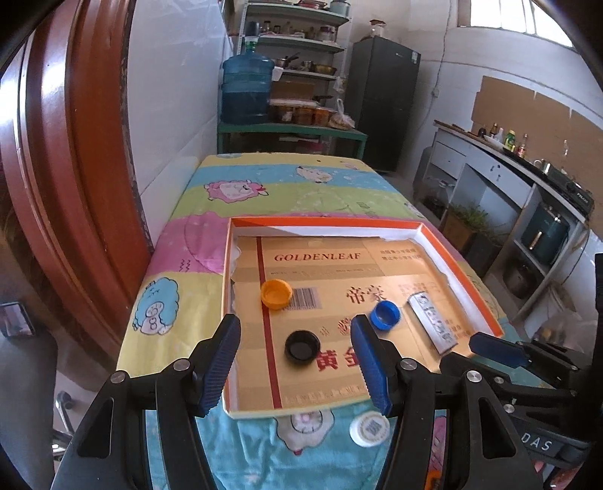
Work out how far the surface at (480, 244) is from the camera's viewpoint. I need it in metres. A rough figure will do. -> 1.07 m
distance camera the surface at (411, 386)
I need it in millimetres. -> 62 mm
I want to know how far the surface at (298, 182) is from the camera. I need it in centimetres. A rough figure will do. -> 48 cm
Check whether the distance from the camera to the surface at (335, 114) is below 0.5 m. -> no
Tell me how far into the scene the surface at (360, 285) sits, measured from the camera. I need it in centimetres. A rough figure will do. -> 26 cm
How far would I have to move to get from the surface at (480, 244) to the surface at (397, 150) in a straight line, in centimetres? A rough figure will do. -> 155 cm
